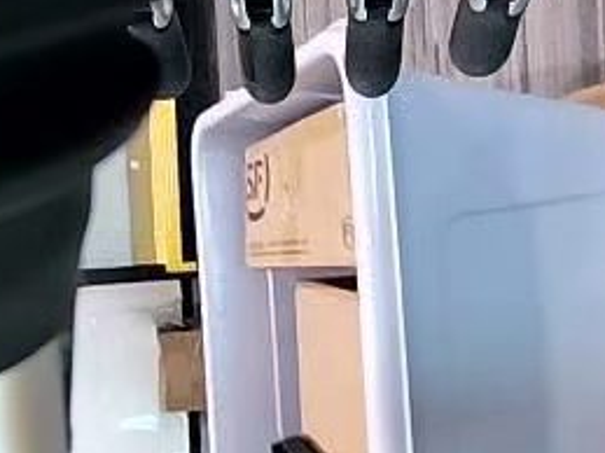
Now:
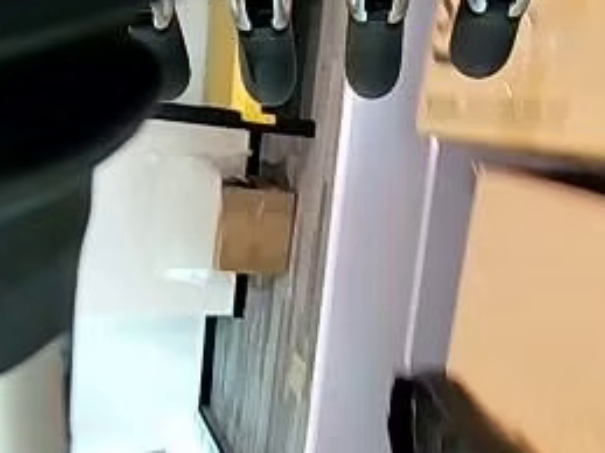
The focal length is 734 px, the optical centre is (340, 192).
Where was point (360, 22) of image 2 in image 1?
on the gripper
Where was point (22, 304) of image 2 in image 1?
on the gripper
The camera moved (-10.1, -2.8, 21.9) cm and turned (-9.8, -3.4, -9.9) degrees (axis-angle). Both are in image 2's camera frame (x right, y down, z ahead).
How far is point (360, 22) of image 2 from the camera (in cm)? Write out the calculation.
Match in image 1: it moves with the camera, so can't triangulate
Estimated depth ≈ 16.8 cm
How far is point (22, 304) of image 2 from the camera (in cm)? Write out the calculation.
Match in image 1: it moves with the camera, so can't triangulate
Estimated depth ≈ 6.2 cm
